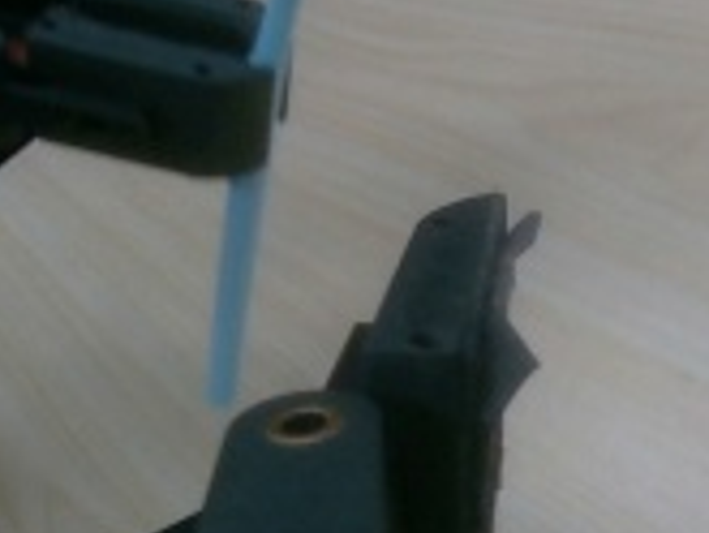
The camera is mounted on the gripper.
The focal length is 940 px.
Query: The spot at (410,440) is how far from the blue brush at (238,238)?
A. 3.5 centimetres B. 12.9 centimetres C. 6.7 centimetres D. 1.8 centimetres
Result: B
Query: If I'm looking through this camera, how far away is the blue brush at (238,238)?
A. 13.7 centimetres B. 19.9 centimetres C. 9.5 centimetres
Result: B
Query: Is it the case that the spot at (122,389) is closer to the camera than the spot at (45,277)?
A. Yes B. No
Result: A
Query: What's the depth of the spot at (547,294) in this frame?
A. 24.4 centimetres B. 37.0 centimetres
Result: A
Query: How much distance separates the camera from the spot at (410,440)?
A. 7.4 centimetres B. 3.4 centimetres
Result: A
